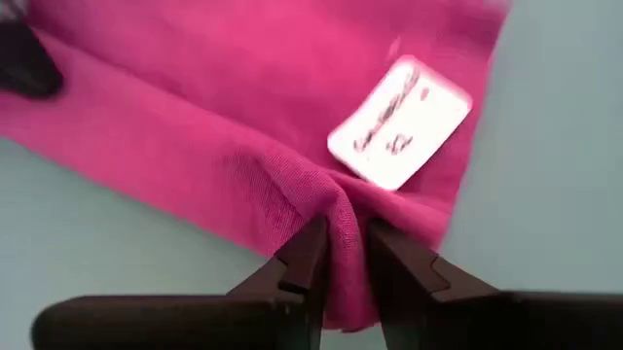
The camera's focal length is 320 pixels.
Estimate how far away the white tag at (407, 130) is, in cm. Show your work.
Real size ≈ 4.2 cm
Edges: (369, 96), (433, 154)
Size in pixels = √((433 - 369)² + (154 - 96)²) = 86 px
Depth = focal length × real size / size in pixels = 320 × 4.2 / 86 = 15.6 cm
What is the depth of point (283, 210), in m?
0.139
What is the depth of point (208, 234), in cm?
15.9
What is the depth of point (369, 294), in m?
0.094
